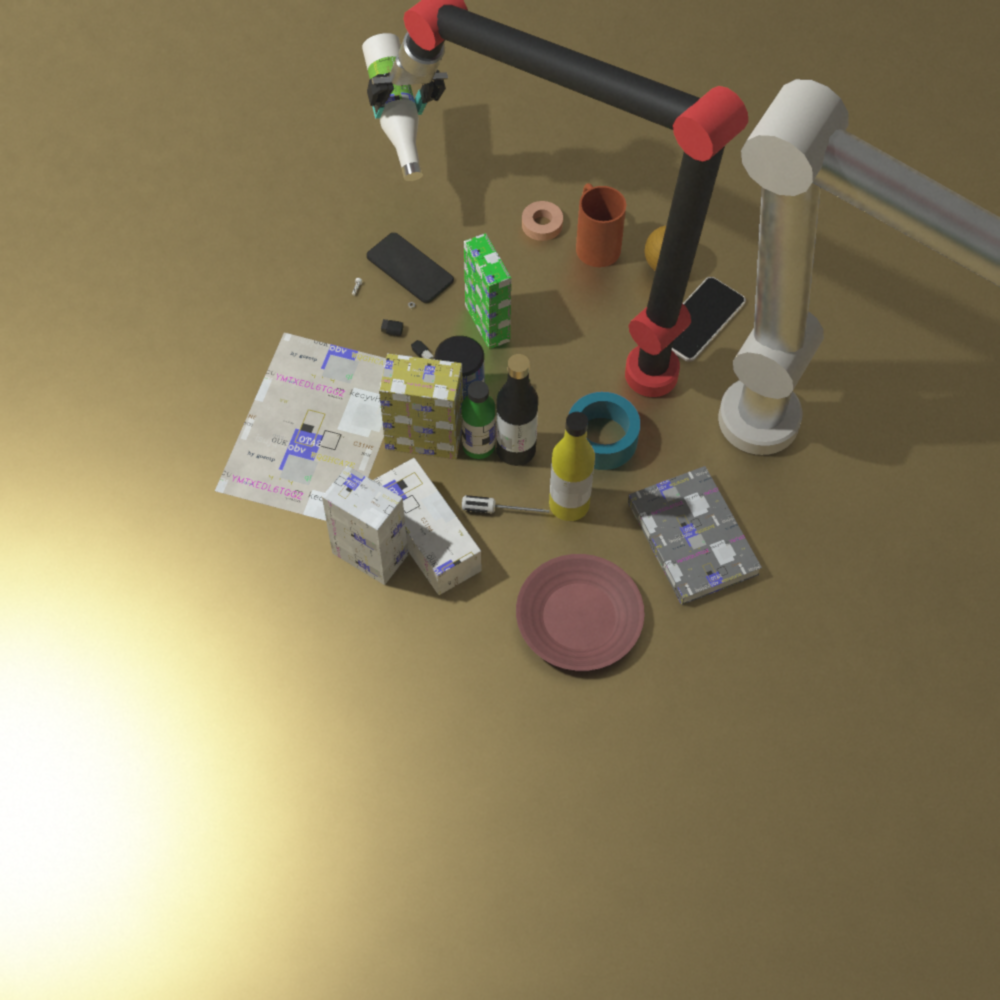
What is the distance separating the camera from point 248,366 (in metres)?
2.478

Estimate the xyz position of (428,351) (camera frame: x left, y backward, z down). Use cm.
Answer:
(11.1, -248.3, -23.1)

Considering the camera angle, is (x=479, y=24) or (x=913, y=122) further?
(x=913, y=122)

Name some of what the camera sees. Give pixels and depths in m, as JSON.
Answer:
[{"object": "bottle", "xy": [517, 414], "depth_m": 2.271}, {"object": "book", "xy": [693, 535], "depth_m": 2.313}]

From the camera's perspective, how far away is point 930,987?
2.029 m

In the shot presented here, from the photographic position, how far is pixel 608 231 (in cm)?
249.7

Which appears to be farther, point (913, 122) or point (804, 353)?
point (913, 122)

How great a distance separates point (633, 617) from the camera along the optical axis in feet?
7.411

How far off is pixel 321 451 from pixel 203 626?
1.069ft

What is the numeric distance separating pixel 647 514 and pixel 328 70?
102.5cm

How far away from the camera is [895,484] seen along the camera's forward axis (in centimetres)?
238.4

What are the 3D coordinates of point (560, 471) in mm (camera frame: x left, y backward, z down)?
(-85, -2236, -40)

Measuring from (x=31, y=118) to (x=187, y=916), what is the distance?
1.410 m

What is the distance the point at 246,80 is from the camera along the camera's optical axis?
276.4cm

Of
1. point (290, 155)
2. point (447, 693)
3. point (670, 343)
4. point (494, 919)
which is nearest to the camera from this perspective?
point (494, 919)

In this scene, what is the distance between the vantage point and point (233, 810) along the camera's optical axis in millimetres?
2135

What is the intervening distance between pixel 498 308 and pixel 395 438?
0.253m

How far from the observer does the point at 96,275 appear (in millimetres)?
2561
